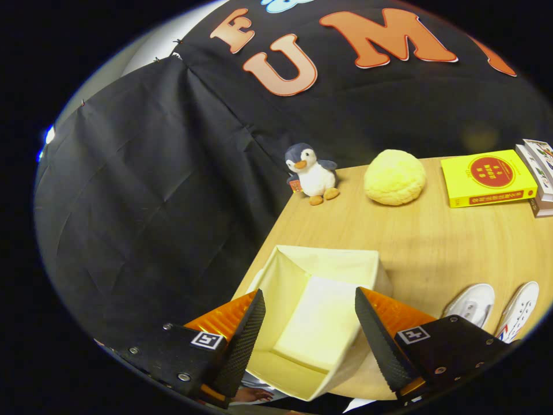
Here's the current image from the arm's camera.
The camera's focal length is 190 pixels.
> Could you estimate how far the open cream fabric storage box is from the camera, in inches? Round it. Number only.
16
> Find a wooden table. Give the pixel, then the depth in inches.
(438, 242), 11 inches
> What's the depth to the surface at (218, 132), in inches? Round it. Number only.
36
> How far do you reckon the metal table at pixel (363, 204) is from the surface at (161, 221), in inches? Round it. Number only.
not in view
> Need the closer of the surface at (220, 258) and the surface at (366, 186) to the camera.
surface at (366, 186)
